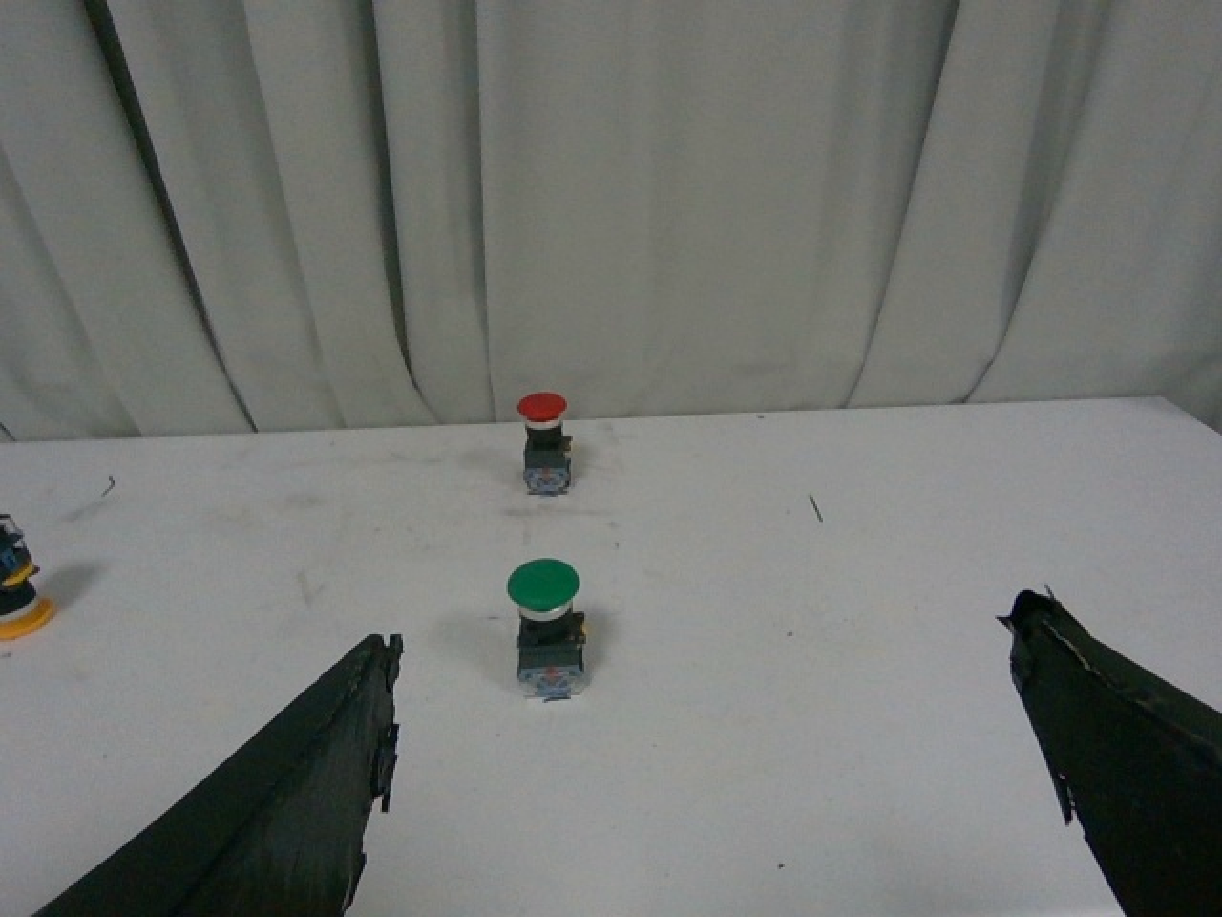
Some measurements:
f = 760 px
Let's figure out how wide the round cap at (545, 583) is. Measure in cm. 3.6 cm
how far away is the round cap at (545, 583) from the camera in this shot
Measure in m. 0.401 m
